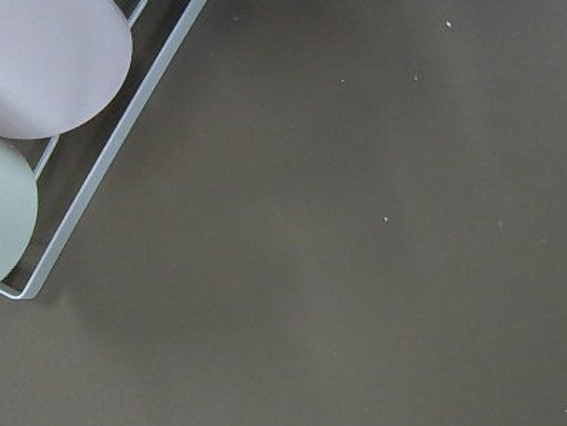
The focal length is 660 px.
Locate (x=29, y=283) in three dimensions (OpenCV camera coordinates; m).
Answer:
(-0.128, 0.036, 0.350)

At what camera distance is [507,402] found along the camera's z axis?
0.33 m

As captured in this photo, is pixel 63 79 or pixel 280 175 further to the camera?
pixel 280 175

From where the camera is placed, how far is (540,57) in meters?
0.35

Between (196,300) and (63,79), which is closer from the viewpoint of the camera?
(63,79)

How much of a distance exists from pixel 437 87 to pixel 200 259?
155 mm

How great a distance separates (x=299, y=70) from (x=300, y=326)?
0.14 meters

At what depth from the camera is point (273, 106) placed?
35.9cm

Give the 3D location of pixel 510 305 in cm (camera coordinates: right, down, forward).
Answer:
(11.7, 4.8, 33.4)

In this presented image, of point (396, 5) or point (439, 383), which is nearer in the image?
point (439, 383)

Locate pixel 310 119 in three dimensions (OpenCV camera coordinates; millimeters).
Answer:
(15, -50, 356)

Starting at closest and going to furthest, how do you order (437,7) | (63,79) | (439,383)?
(63,79) < (439,383) < (437,7)

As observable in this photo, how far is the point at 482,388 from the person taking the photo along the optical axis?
1.087 ft

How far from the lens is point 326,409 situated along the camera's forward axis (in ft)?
1.11

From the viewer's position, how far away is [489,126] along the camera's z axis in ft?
1.13

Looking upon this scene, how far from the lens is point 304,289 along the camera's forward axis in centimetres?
34.6

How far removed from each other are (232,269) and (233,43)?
122 millimetres

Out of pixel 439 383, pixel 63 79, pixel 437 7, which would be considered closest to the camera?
pixel 63 79

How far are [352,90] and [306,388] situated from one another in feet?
0.52

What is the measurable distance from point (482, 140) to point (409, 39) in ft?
0.22

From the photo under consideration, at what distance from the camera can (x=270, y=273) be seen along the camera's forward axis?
1.144 feet

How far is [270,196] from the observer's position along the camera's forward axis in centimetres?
35.3

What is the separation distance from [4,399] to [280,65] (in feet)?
0.74
